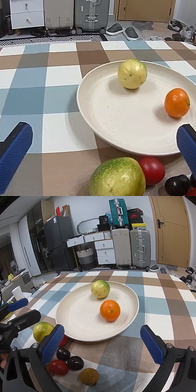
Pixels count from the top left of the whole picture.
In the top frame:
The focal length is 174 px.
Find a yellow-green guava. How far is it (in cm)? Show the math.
Location: (132, 74)
Endpoints: (117, 74), (147, 74)
Apparent span = 147 − 117 = 30 px
Actual span ≈ 5.0 cm
Depth = focal length × actual span / apparent span = 174 × 5.0 / 30 = 29.0 cm
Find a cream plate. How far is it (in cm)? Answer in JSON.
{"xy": [122, 120], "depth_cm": 24.3}
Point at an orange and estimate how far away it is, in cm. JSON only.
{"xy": [177, 102], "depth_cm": 23.7}
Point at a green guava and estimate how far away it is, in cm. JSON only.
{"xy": [116, 183], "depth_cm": 13.1}
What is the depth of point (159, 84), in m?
0.319
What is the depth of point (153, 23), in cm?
251.3
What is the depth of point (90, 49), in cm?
45.9
